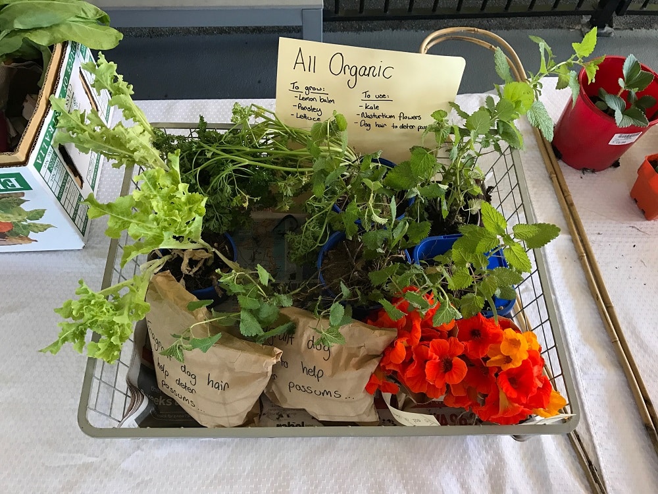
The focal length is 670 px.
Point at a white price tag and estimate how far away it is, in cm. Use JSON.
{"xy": [409, 415], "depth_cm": 69.3}
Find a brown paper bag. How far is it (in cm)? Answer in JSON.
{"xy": [210, 370], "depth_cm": 68.5}
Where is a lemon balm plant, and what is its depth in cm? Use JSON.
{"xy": [490, 133], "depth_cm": 69.6}
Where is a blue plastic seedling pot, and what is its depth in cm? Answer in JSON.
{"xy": [445, 246], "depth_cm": 77.0}
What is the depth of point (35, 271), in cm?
88.7
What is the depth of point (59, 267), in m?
0.890
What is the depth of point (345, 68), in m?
0.746
